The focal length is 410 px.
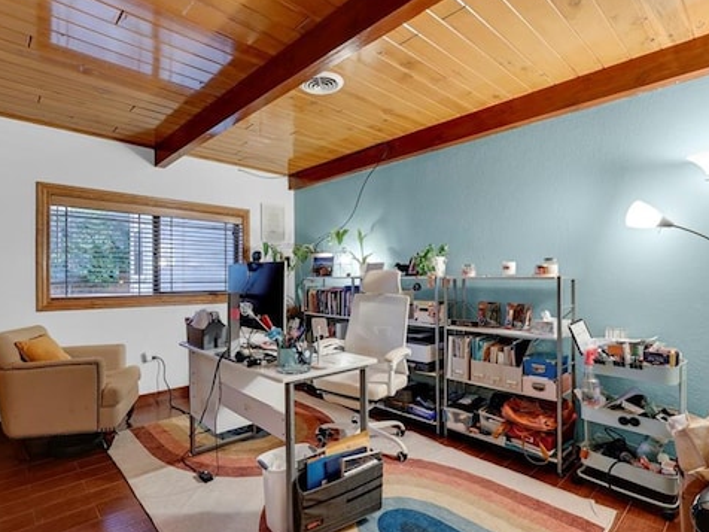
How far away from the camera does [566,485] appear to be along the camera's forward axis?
2429 mm

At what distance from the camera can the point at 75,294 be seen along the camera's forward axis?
313 cm

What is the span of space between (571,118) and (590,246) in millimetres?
861

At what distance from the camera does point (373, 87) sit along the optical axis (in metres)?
2.58

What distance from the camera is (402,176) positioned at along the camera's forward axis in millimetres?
3844

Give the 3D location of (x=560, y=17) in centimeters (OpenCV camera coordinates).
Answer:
(89, -109, 195)

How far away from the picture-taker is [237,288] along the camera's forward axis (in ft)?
7.85

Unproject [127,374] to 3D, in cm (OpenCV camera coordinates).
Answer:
(-166, 79, 278)

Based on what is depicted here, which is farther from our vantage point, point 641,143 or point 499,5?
point 641,143

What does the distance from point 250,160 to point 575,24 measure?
9.57ft

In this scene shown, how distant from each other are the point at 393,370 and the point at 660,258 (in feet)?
5.47

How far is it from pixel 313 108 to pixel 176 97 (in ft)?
3.03

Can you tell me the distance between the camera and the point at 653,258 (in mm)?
2620

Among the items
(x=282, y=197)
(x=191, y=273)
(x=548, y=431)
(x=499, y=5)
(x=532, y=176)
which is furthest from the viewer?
(x=282, y=197)

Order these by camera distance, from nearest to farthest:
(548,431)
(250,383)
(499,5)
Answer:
(499,5), (250,383), (548,431)

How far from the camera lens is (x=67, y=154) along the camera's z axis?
306 centimetres

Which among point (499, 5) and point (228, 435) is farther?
point (228, 435)

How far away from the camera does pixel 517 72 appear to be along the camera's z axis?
245cm

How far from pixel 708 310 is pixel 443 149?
2015 millimetres

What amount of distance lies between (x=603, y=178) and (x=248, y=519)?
9.36 feet

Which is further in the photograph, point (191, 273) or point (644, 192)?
point (191, 273)

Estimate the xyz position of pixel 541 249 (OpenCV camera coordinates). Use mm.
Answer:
(1286, -111, 3048)

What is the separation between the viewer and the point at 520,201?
3.14 meters
